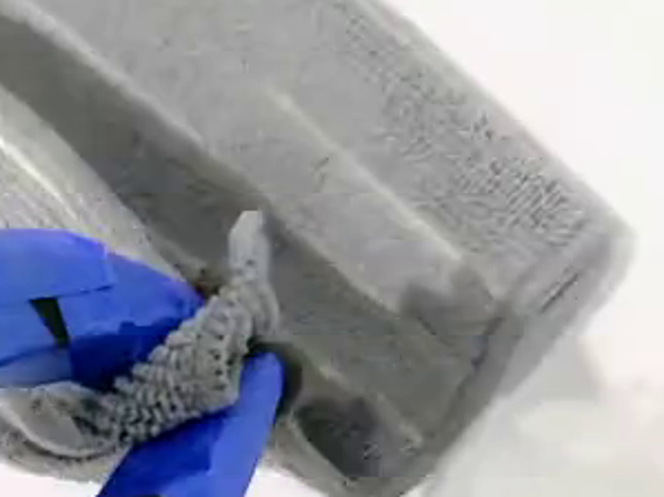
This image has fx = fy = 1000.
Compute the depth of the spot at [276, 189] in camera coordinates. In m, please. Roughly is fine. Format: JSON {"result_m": 0.18}
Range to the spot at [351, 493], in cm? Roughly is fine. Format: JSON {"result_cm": 18}
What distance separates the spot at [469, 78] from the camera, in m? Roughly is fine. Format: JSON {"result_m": 0.18}
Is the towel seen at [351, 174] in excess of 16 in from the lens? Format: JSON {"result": false}
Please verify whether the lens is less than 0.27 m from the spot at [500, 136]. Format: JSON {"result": true}
